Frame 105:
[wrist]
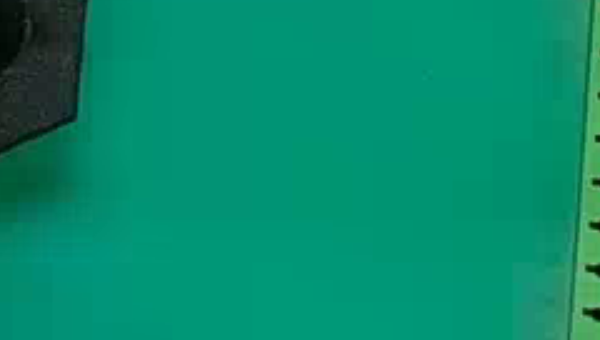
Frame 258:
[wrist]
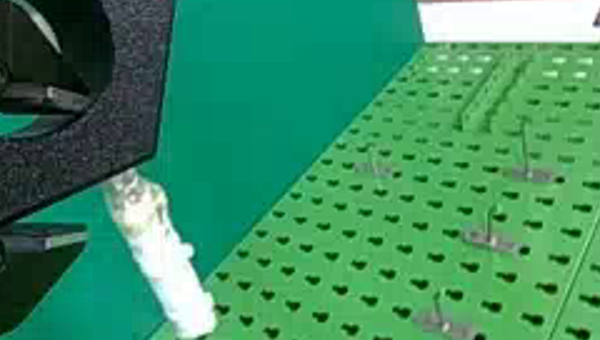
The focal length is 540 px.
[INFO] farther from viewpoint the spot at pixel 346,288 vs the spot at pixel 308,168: The spot at pixel 308,168.
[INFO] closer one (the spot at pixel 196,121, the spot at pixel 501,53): The spot at pixel 196,121.
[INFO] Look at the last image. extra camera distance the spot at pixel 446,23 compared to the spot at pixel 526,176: 80.1 cm.
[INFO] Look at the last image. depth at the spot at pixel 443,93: 108.4 cm.
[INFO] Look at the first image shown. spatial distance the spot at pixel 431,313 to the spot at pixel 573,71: 32.3 cm.
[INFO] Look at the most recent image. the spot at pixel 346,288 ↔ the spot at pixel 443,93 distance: 50.2 cm.
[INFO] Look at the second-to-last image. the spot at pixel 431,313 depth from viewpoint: 53.3 cm.
